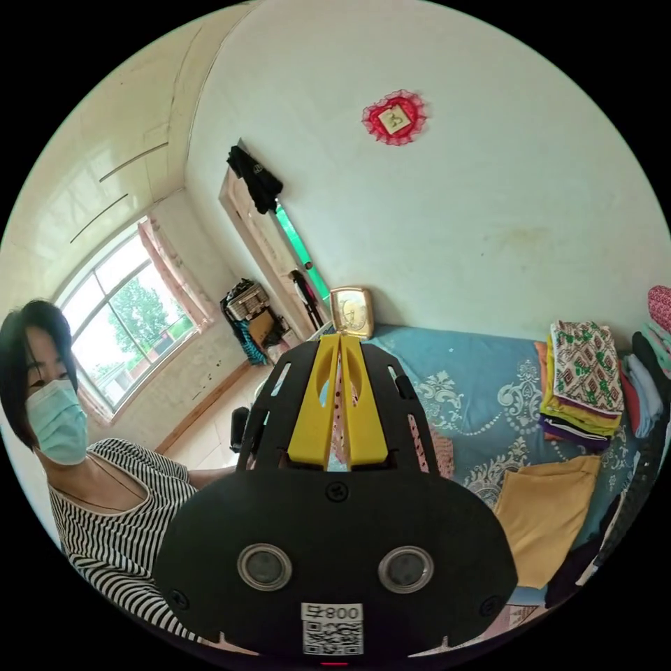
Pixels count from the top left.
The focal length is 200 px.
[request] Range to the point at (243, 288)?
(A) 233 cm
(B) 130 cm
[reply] A
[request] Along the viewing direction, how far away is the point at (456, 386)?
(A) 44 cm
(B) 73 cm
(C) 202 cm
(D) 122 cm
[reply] B
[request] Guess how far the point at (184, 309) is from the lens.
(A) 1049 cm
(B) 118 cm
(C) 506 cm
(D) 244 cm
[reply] D
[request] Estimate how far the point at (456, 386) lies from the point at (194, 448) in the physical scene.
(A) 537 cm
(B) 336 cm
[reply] B
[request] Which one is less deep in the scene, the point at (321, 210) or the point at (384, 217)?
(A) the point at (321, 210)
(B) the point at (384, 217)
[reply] B
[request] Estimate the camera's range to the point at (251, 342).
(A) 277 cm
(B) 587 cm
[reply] A
